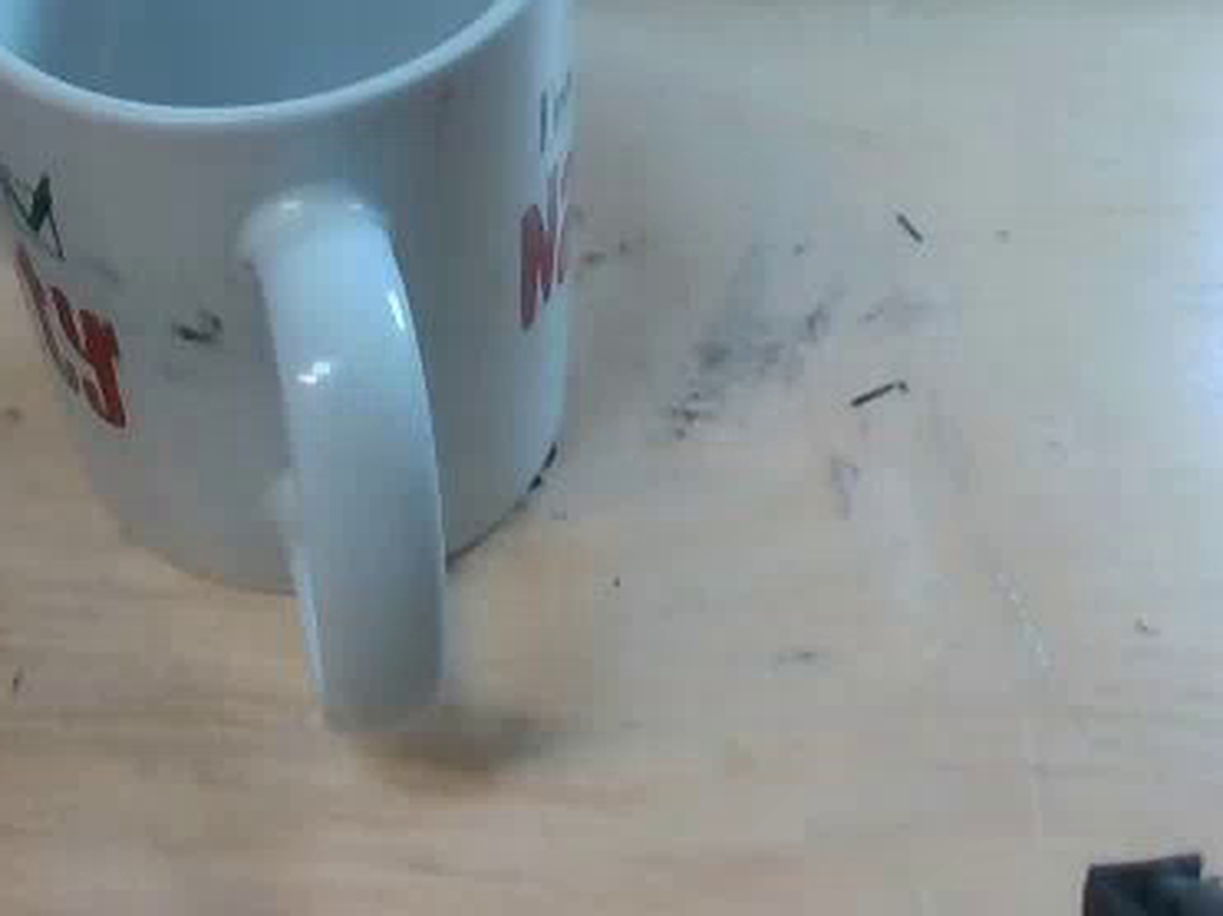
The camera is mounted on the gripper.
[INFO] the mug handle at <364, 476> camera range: 23 cm
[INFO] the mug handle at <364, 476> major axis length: 7 cm
